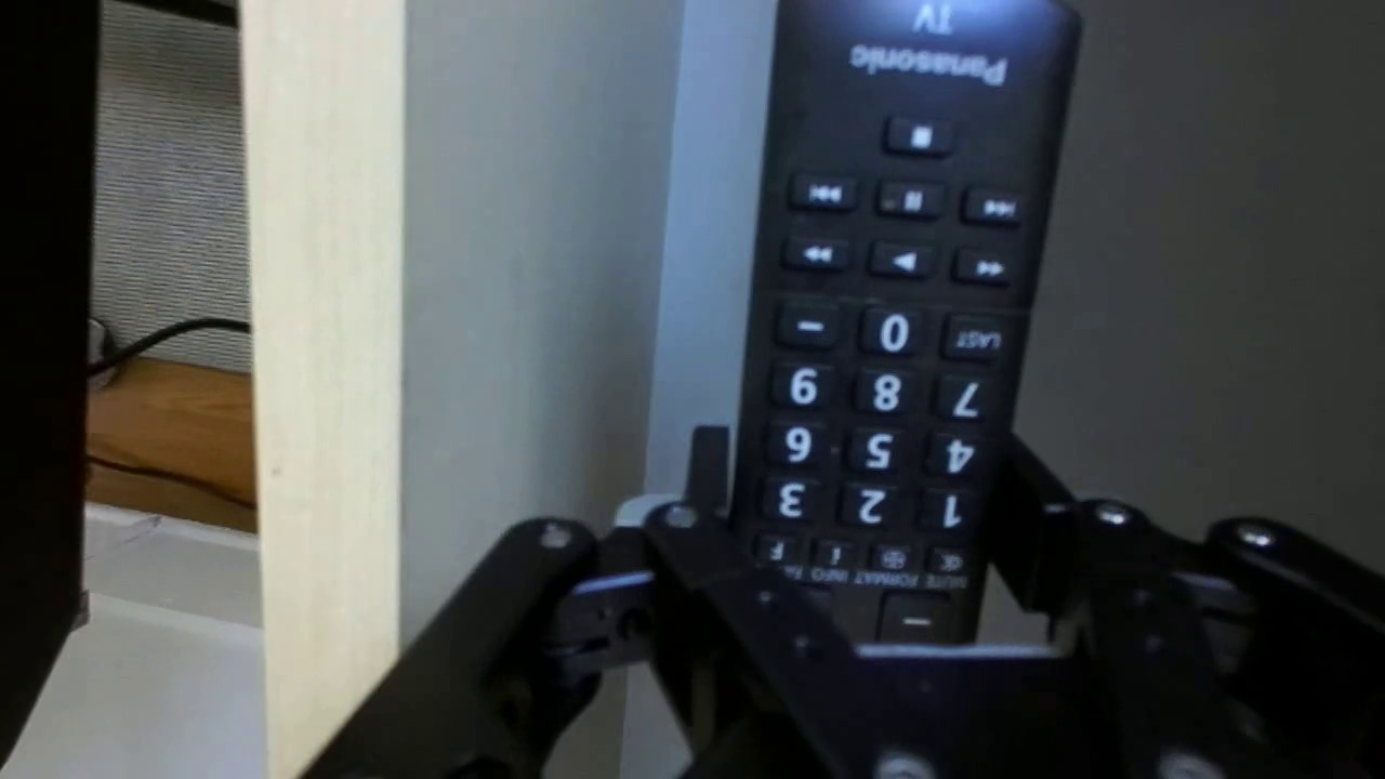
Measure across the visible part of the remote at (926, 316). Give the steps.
Actual size ≈ 4.9 cm
Edges: (749, 299), (1028, 327)
Apparent size = √((1028 − 749)² + (327 − 299)²) = 280 px
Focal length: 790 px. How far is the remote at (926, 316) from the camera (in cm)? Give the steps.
Depth = focal length × actual size / apparent size = 790 × 4.9 / 280 = 13.8 cm
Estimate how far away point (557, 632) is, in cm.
10.8
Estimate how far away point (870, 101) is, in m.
0.132
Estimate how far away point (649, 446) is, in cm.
32.1
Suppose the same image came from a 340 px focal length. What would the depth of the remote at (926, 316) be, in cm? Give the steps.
Depth = focal length × actual size / apparent size = 340 × 4.9 / 280 = 6.0 cm
